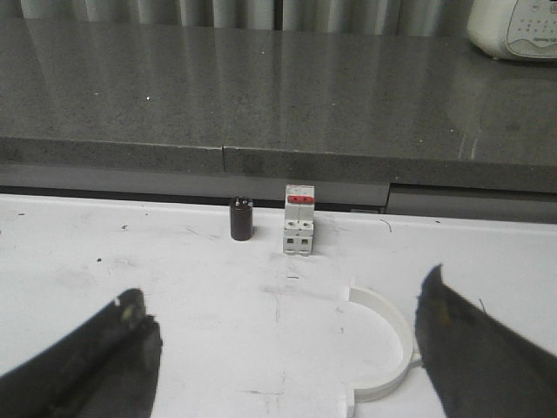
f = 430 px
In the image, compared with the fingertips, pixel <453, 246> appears higher.
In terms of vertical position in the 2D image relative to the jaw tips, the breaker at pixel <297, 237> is further up.
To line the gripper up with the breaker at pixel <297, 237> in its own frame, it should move 2.0 cm right and 15.3 cm down.
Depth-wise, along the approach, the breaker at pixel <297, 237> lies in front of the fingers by 37.0 cm.
